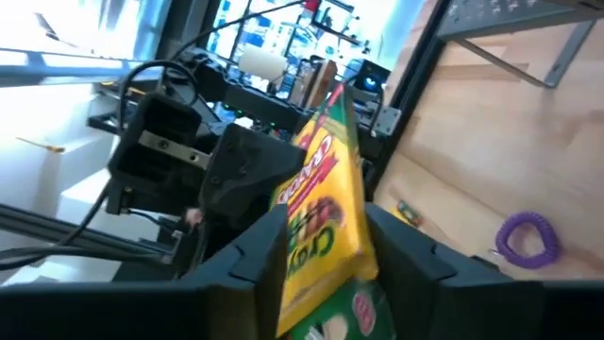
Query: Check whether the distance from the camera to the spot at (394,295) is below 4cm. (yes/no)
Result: No
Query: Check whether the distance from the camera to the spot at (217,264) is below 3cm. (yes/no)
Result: No
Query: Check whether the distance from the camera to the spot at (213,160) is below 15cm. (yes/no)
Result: No
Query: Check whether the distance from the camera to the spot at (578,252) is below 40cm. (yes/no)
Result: Yes
